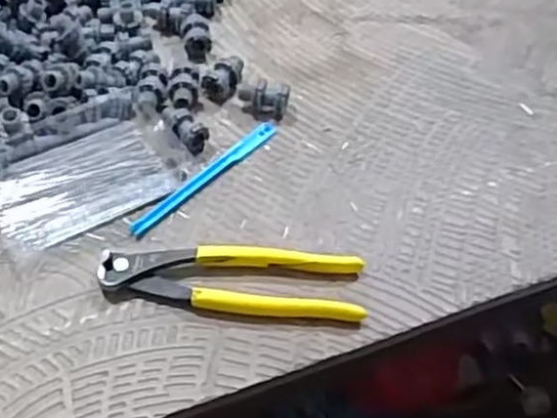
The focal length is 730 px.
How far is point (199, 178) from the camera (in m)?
0.52
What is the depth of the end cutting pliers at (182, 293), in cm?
46.8
